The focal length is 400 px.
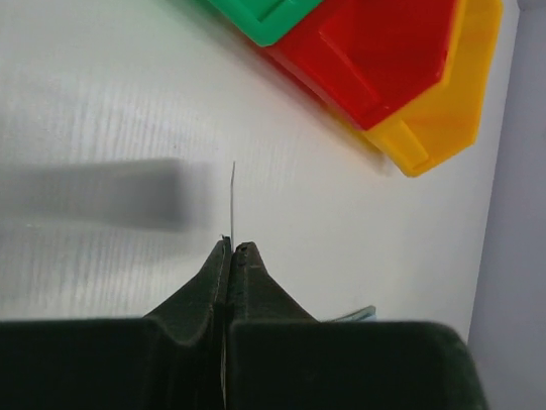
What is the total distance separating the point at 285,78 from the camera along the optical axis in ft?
0.891

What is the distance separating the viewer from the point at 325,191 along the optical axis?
1.080ft

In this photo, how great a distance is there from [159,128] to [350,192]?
208 mm

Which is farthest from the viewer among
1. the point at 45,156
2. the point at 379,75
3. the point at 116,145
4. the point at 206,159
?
the point at 379,75

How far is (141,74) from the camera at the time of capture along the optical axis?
18.8cm

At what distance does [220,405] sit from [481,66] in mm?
409

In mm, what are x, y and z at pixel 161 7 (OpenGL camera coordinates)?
(-55, 98, -191)

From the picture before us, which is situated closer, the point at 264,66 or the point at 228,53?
the point at 228,53

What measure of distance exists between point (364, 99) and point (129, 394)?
27.2cm

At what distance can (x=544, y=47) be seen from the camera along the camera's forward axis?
2.629ft

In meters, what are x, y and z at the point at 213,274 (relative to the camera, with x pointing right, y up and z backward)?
(-0.016, -0.018, -0.105)

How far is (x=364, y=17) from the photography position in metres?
0.312

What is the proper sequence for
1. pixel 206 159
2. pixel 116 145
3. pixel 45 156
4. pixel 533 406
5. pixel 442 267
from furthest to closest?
1. pixel 533 406
2. pixel 442 267
3. pixel 206 159
4. pixel 116 145
5. pixel 45 156

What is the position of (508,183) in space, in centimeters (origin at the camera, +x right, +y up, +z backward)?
(48.5, 4.5, -82.7)

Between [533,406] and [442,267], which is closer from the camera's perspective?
[442,267]

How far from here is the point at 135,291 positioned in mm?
201

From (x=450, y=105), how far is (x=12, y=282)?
37.9cm

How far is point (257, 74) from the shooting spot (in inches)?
9.83

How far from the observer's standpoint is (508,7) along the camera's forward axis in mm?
744

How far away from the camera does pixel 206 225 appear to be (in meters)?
0.233

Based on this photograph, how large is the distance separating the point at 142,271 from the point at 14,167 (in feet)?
0.261

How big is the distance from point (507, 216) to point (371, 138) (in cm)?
64.9

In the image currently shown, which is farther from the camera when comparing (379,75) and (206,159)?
(379,75)
